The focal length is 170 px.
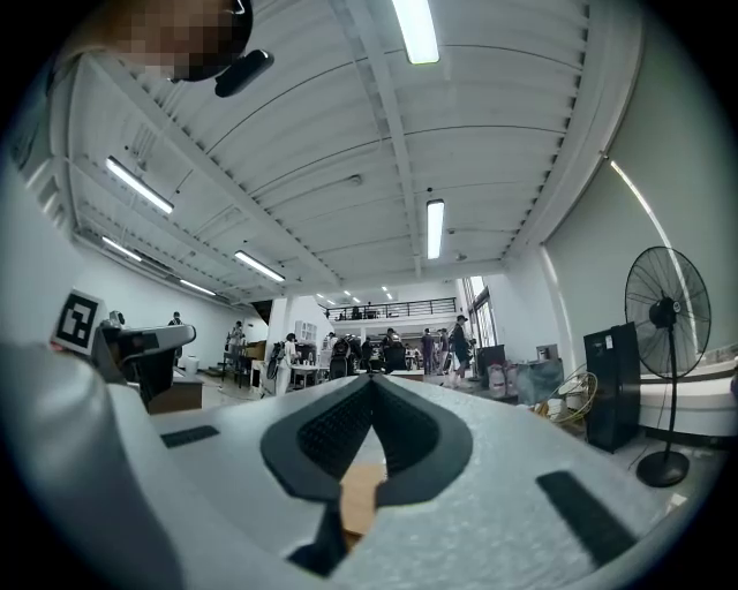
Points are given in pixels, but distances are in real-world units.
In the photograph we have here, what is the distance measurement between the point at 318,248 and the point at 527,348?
4.259m

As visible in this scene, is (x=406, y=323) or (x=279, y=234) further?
(x=406, y=323)

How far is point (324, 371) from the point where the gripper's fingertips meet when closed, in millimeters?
4626

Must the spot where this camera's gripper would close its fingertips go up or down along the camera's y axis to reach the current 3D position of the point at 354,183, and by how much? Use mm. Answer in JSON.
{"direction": "up", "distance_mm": 1233}

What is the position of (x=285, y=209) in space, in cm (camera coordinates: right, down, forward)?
(-116.3, -109.0, 208.8)

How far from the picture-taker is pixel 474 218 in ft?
7.303

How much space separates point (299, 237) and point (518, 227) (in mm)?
3663

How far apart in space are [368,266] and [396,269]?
61.2 centimetres

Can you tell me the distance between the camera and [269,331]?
4489 mm

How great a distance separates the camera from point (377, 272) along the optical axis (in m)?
3.918

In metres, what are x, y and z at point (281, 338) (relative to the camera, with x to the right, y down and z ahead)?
(-2.532, 1.378, 4.506)

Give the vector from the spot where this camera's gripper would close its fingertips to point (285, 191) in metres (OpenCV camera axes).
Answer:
(-1.037, -1.241, 1.715)

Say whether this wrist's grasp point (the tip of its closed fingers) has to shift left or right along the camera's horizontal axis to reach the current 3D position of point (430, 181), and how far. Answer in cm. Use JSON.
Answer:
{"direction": "right", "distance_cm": 68.0}

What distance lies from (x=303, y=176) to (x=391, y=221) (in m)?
1.302

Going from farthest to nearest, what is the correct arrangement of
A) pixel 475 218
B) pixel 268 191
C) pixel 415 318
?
pixel 415 318
pixel 475 218
pixel 268 191

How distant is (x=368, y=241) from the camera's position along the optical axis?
9.317ft

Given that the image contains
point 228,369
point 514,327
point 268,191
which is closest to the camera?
point 268,191

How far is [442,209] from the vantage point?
5.601 ft

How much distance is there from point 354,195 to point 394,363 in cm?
369.5

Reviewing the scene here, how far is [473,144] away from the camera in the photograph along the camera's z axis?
125.6 cm

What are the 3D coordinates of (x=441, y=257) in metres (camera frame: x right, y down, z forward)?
(1.383, -0.639, 3.290)

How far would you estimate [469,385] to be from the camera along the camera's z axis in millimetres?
3306

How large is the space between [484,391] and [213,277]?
712.4cm

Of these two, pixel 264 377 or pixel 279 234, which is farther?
pixel 264 377

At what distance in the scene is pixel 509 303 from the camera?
10.513 ft

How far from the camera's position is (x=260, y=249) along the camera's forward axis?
114.69 inches

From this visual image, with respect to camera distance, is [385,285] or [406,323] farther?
[406,323]
